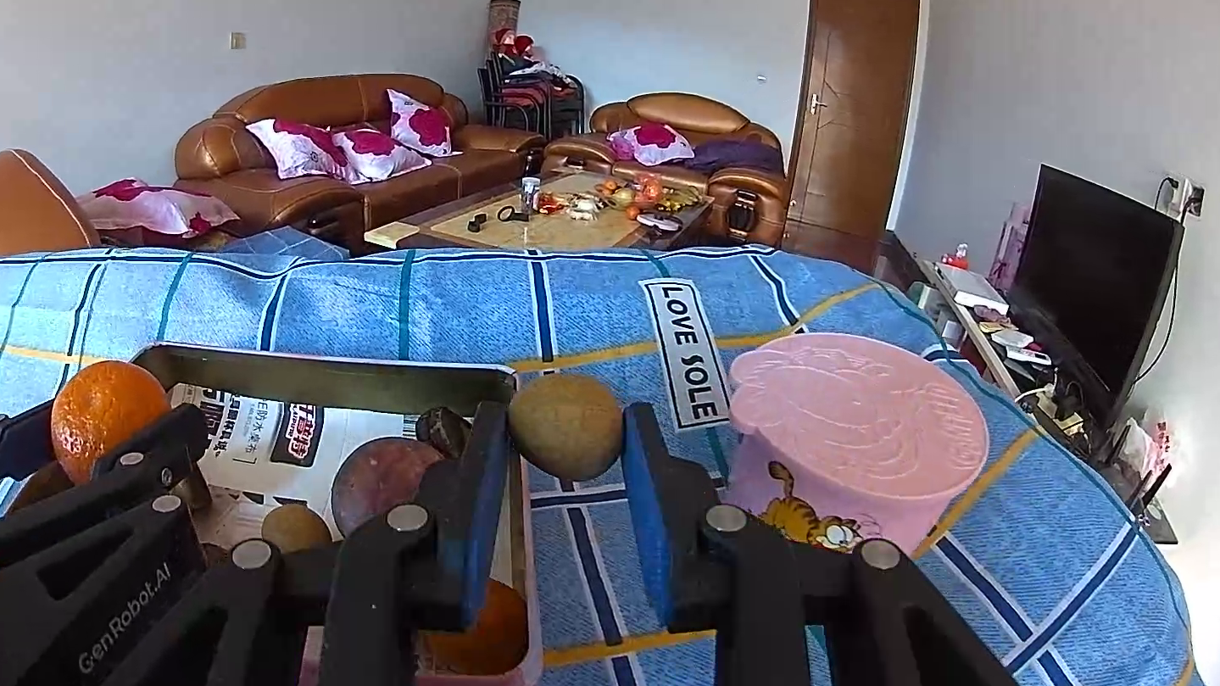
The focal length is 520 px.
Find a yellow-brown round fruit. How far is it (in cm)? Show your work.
Position in the image: (565, 420)
Edges: (565, 374), (565, 479)
Size in pixels = 479 - 374 = 105 px
Actual size ≈ 2.4 cm
Depth = focal length · actual size / size in pixels = 520 · 2.4 / 105 = 11.9 cm
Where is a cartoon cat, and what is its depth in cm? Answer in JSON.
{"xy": [791, 515], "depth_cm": 14.7}
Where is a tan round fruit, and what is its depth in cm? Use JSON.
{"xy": [292, 527], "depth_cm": 16.0}
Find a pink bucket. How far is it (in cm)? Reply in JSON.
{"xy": [861, 439], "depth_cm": 14.5}
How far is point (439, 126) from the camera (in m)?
3.030
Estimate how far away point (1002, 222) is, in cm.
193.5
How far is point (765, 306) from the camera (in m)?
0.318
